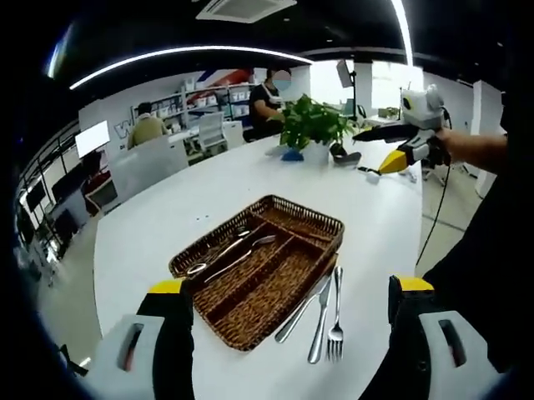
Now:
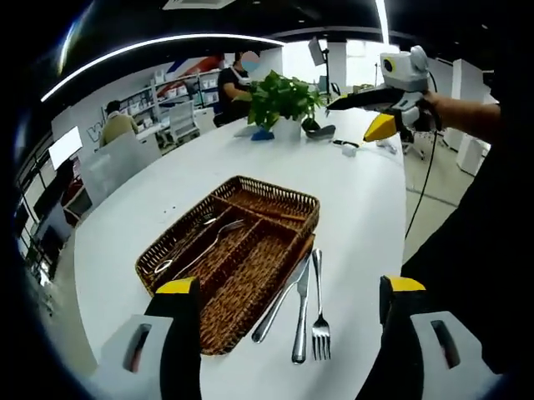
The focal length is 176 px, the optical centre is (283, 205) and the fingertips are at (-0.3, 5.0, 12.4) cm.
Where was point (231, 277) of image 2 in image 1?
[261, 284]
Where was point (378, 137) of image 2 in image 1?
[392, 171]
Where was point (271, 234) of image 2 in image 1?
[300, 250]
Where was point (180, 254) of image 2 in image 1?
[215, 260]
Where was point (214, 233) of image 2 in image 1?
[248, 245]
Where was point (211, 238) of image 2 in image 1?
[245, 249]
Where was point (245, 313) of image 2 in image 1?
[273, 316]
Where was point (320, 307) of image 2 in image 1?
[338, 316]
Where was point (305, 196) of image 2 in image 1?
[332, 219]
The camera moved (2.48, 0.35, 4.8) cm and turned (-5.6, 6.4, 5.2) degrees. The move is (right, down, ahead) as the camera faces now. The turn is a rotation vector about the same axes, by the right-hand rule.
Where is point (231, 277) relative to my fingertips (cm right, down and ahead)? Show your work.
Match in image 1: (261, 284)
Lens distortion: too large to triangulate
Depth by eye ≈ 28.5 cm
Right of the camera ≈ -9.3 cm
Down from the camera ≈ 12.8 cm
From the fingertips = (right, down, depth) − fingertips = (-9.3, 12.8, 28.5) − (-0.3, 5.0, 12.4) = (-9.0, 7.8, 16.1) cm
Would closing now pinch that exact spot? no
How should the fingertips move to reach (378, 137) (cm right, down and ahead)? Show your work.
Match in image 1: (392, 171)
Lens distortion: too large to triangulate
Depth by eye ≈ 17.1 cm
Right of the camera ≈ 10.9 cm
Down from the camera ≈ -7.8 cm
From the fingertips = (right, down, depth) − fingertips = (10.9, -7.8, 17.1) − (-0.3, 5.0, 12.4) = (11.2, -12.8, 4.7) cm
Would closing now pinch that exact spot? no
